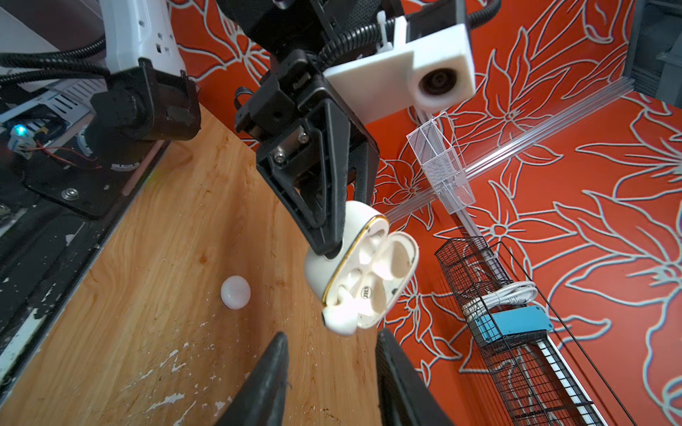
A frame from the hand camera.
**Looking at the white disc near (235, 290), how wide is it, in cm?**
Roughly 4.5 cm.

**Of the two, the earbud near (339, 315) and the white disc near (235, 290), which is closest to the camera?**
The earbud.

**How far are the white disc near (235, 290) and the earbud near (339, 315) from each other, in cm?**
Roughly 31.1 cm.

